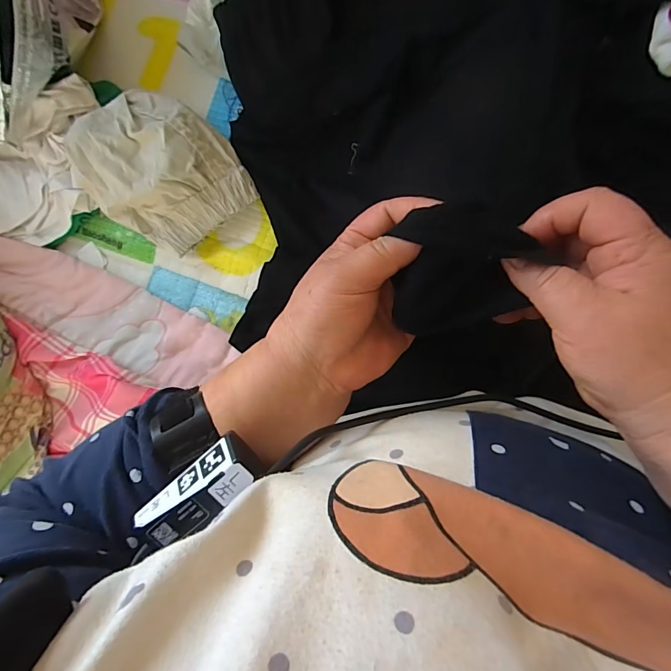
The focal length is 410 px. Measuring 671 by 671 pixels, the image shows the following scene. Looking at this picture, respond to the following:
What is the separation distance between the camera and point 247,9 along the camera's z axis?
46.3 centimetres

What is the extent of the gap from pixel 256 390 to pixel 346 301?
74mm

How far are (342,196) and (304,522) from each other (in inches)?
15.78

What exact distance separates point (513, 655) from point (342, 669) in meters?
0.058

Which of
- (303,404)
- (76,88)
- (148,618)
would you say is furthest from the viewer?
(76,88)

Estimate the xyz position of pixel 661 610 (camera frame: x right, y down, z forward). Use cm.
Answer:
(13.1, 11.1, 16.4)

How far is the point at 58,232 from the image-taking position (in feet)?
1.875

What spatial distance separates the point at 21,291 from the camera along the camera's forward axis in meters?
0.570

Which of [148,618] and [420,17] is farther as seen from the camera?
[420,17]

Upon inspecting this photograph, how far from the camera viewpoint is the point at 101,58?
0.575 metres

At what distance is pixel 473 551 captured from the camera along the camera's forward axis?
0.172m

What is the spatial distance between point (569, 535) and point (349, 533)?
0.095m

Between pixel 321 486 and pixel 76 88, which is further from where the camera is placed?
pixel 76 88

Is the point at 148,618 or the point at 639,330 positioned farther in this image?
the point at 639,330

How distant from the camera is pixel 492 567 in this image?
171mm

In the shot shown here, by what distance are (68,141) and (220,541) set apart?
514mm

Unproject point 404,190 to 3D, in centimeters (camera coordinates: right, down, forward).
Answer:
(7.7, -16.3, 45.6)

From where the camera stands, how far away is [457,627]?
0.462ft

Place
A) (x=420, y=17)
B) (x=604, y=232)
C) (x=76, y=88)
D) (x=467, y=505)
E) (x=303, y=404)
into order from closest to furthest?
(x=467, y=505)
(x=604, y=232)
(x=303, y=404)
(x=420, y=17)
(x=76, y=88)

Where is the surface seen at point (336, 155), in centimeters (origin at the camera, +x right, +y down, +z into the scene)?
(0.1, -21.4, 48.5)

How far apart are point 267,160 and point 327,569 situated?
48.2 cm

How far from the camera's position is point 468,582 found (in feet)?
0.513

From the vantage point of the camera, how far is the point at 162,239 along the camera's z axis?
52.2 cm
